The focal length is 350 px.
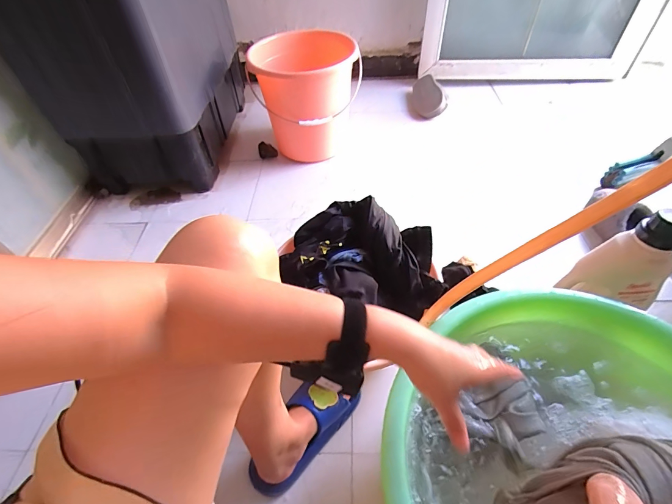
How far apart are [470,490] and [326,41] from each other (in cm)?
120.1

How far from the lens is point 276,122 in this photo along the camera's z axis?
110.3cm

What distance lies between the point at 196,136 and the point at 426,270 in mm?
771

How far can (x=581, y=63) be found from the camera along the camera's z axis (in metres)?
1.310

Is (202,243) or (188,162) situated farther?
(188,162)

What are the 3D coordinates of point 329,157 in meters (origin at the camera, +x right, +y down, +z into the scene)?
(-0.023, -0.324, 1.193)

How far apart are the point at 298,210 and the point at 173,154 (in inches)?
15.71

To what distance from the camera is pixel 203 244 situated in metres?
0.331

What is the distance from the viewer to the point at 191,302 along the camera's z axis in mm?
253

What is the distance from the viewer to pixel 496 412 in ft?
1.625

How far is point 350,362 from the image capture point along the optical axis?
11.63 inches

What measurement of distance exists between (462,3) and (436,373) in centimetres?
164.8

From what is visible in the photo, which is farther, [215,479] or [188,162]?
[188,162]

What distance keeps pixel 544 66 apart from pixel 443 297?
128.0 centimetres

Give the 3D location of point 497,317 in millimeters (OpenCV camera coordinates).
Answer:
(260, 105, 563)

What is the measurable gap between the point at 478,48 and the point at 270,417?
169.0 cm

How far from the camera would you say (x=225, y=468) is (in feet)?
1.995

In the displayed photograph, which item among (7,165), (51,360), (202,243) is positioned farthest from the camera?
(7,165)

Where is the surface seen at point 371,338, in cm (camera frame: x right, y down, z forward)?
(2.9, 7.1, 28.9)

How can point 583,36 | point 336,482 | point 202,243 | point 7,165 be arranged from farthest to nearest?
point 583,36 > point 7,165 > point 336,482 > point 202,243

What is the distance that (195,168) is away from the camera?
1.082 metres

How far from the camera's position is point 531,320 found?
22.23 inches

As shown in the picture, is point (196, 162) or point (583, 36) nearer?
point (196, 162)
